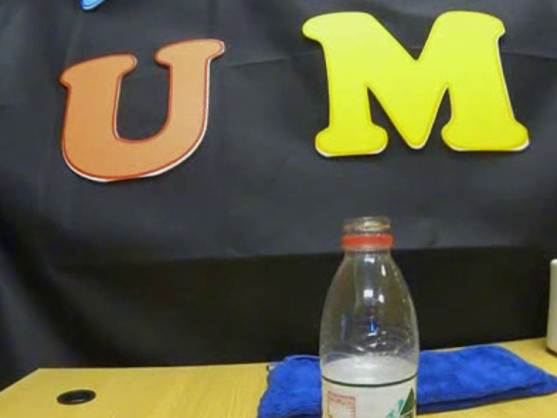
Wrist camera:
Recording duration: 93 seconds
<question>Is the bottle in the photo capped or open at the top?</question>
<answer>The bottle is open at the top, with no cap on it.</answer>
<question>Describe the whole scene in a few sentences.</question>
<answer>A clear bottle with a red ring around its neck stands at a pale wooden surface, with a blue cloth behind it. A black fabric backdrop hangs behind, carrying an orange letter U and a yellow letter M. Part of a pale object shows at the right edge.</answer>
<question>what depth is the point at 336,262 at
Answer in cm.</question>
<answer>Close to 62.9 centimeters.</answer>
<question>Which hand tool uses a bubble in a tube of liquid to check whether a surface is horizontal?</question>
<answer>A spirit level</answer>
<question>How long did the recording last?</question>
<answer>93 seconds</answer>
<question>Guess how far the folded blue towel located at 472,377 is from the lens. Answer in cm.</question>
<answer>43.3 centimeters from the camera.</answer>
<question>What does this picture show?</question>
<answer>It shows a clear bottle and a blue cloth at a wooden surface, in front of a black backdrop with large colourful letters.</answer>
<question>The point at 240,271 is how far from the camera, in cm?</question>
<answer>It's about 64.2 centimeters away.</answer>
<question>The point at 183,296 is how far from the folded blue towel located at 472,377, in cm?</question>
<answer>Roughly 42.3 centimeters.</answer>
